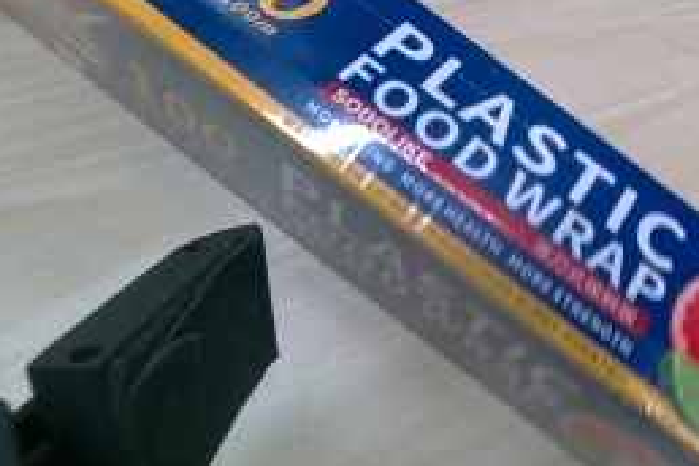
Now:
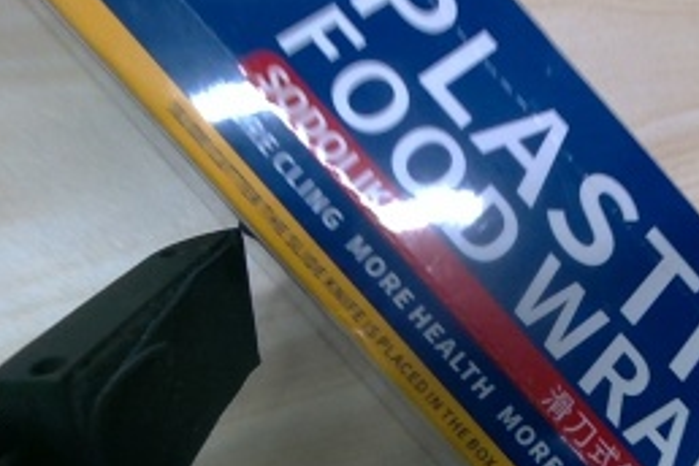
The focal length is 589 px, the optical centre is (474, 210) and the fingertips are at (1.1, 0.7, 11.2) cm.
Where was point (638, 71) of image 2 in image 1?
[558, 90]
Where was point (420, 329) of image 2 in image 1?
[451, 219]
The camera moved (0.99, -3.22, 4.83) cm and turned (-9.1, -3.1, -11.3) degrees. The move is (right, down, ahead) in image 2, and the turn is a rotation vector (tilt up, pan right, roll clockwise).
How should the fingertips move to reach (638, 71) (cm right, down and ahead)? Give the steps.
In image 1: (558, 90)
Lens distortion: small
Corrected for the turn = (558, 90) rotated by (9.1, 3.1, 11.3) degrees = (628, 11)
Parallax in y = 11 − 71 = -60 px
Pixels from centre = 11 − 210 = -199 px
Depth = (focal length × move down − pixels from centre × move ahead) ÷ parallax = (589 × (-3.22) − (-199) × 4.83) ÷ (-60) = (-1896.58 − (-961.17)) ÷ (-60) = -935.41 ÷ (-60) = 15.6 cm
Right of the camera = (x − centre x) × depth ÷ focal length = (638 − 474) × 15.6 ÷ 589 = 4.3 cm
Down from the camera = (y − centre y) × depth ÷ focal length = (71 − 210) × 15.6 ÷ 589 = -3.7 cm
Offset = (right, down, depth) − fingertips = (4.3, -3.7, 15.6) − (1.1, 0.7, 11.2) = (3.2, -4.4, 4.4) cm
Between the fingers? no
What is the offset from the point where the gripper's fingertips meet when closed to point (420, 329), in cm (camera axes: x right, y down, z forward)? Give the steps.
In image 1: (451, 219)
Lens distortion: small
Corrected for the turn = (451, 219) rotated by (9.1, 3.1, 11.3) degrees = (491, 124)
Parallax in y = 124 − 329 = -205 px
Pixels from centre = 124 − 210 = -86 px
Depth = (focal length × move down − pixels from centre × move ahead) ÷ parallax = (589 × (-3.22) − (-86) × 4.83) ÷ (-205) = (-1896.58 − (-415.38)) ÷ (-205) = -1481.2 ÷ (-205) = 7.2 cm
Right of the camera = (x − centre x) × depth ÷ focal length = (420 − 474) × 7.2 ÷ 589 = -0.7 cm
Down from the camera = (y − centre y) × depth ÷ focal length = (329 − 210) × 7.2 ÷ 589 = 1.5 cm
Offset = (right, down, depth) − fingertips = (-0.7, 1.5, 7.2) − (1.1, 0.7, 11.2) = (-1.8, 0.8, -4.0) cm
Between the fingers? maybe
